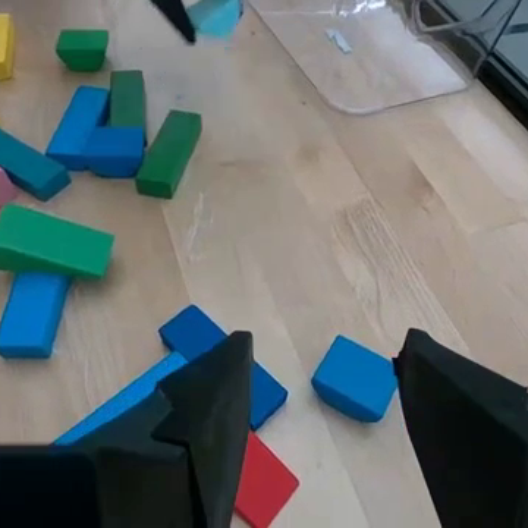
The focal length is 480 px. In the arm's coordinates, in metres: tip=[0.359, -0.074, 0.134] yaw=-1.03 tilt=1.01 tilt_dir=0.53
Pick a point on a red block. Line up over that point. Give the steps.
Red block: at (261, 481)
Where the gripper would land: (302, 490)
Gap right in the picture ≈ -0.019 m
Gap up in the picture ≈ 0.001 m
Picture right, in the arm's axes = (cos(yaw), sin(yaw)) = (cos(-1.03), sin(-1.03)) = (0.515, -0.857)
Picture up, in the arm's axes = (-sin(yaw), cos(yaw)) = (0.857, 0.515)
Move = gap right × picture right + gap up × picture up = -0.019 × (0.515, -0.857) + 0.001 × (0.857, 0.515) = (-0.009, 0.017) m
Goal = tip + move = (0.359, -0.074) + (-0.009, 0.017) = (0.350, -0.057) m
Distance to move = √((-0.009)² + 0.017²) = 0.019 m
Lined up to begin with (within 0.02 m)? 0.019 < 0.02, so yes
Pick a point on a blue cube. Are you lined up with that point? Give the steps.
Blue cube: at (355, 376)
Where the gripper would land: (302, 490)
Gap right in the picture ≈ 0.026 m
Gap up in the picture ≈ 0.049 m
Picture right, in the arm's axes = (cos(yaw), sin(yaw)) = (cos(-1.03), sin(-1.03)) = (0.515, -0.857)
Picture up, in the arm's axes = (-sin(yaw), cos(yaw)) = (0.857, 0.515)
Move = gap right × picture right + gap up × picture up = 0.026 × (0.515, -0.857) + 0.049 × (0.857, 0.515) = (0.055, 0.003) m
Goal = tip + move = (0.359, -0.074) + (0.055, 0.003) = (0.414, -0.071) m
Distance to move = √(0.055² + 0.003²) = 0.055 m
Lined up (within 0.02 m)? 0.055 ≥ 0.02, so no
